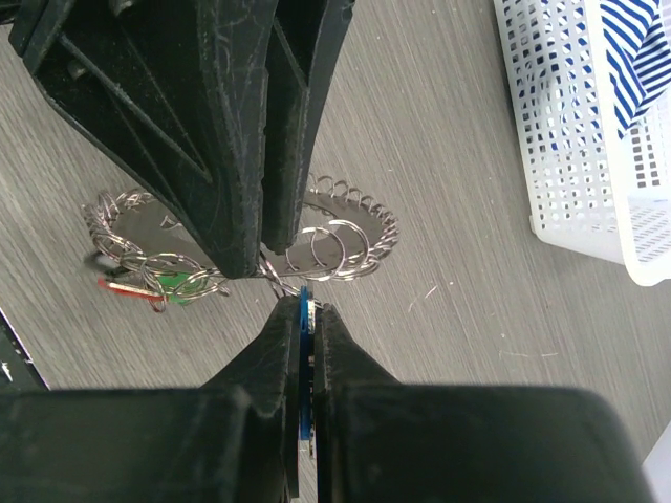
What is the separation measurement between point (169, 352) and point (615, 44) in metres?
0.48

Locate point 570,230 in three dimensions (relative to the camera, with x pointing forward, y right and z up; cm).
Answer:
(40.9, 20.9, 1.9)

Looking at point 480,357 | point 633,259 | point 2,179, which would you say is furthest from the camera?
point 480,357

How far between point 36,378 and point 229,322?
10.7 cm

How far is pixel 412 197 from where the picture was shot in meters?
0.37

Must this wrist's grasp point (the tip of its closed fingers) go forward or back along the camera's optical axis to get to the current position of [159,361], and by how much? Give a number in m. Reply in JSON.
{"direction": "forward", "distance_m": 0.112}

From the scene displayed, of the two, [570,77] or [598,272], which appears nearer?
[570,77]

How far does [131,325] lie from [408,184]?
0.23 meters

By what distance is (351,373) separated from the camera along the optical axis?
3.42 inches

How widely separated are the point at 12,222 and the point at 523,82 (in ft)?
1.33

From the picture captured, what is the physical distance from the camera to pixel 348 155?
1.106 feet

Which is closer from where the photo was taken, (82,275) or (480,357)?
(82,275)

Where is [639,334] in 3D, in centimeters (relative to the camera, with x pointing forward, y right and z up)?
(58.3, 38.5, -10.6)

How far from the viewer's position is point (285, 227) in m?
0.14

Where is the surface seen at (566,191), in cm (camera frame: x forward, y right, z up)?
(39.8, 19.9, 5.2)

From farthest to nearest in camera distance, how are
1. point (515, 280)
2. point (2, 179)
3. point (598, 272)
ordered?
1. point (598, 272)
2. point (515, 280)
3. point (2, 179)

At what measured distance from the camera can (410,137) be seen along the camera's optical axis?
1.216 feet

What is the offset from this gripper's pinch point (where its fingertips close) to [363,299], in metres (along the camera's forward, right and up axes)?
(0.195, 0.029, -0.016)

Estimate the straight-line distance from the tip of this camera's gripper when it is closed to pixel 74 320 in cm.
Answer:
15.9

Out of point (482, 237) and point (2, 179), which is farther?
point (482, 237)

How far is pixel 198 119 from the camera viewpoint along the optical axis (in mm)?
110

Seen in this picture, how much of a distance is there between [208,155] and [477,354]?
14.16 inches

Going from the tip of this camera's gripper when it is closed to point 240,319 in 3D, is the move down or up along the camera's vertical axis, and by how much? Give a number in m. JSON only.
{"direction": "down", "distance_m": 0.024}

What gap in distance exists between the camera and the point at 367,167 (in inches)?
13.66

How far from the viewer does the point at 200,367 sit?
27.4 cm

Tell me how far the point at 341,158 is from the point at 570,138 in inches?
7.73

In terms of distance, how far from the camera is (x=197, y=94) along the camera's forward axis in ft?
0.35
